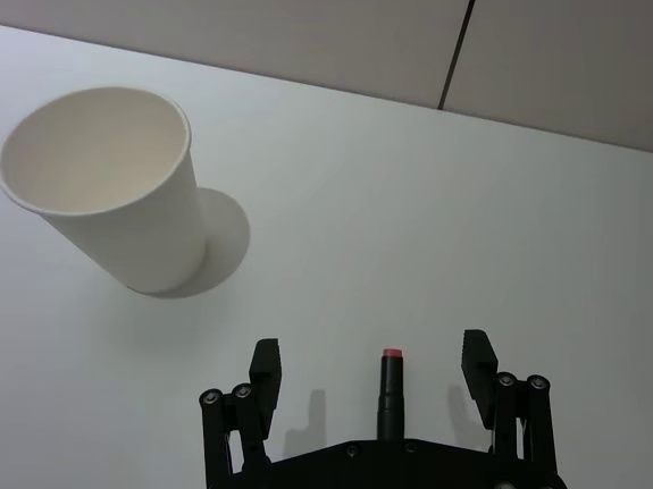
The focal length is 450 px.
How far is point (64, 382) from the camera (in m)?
0.28
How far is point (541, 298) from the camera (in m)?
0.33
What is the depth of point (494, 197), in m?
0.37
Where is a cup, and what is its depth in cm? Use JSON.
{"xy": [97, 162], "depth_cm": 25.7}
